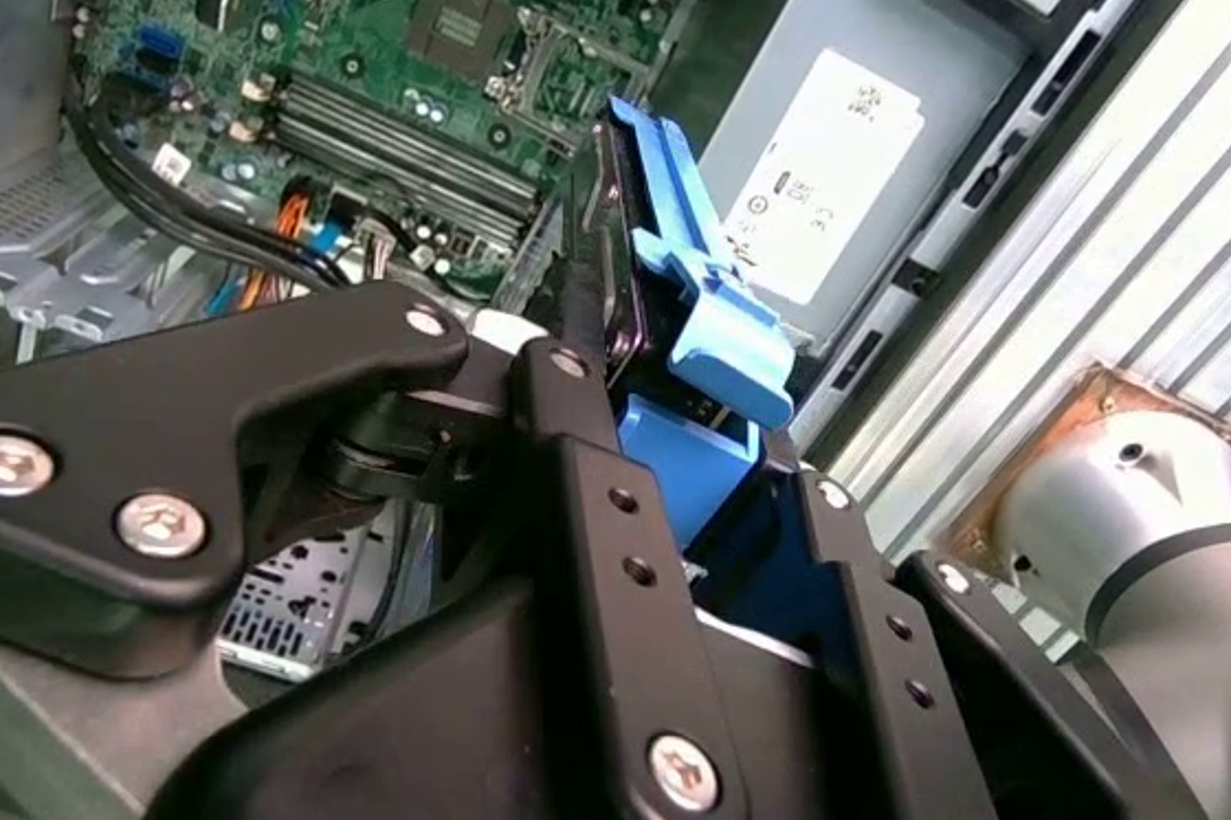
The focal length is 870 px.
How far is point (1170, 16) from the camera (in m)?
0.254
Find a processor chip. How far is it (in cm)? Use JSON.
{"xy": [462, 23], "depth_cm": 39.4}
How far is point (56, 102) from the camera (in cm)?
40.9
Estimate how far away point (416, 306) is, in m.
0.110
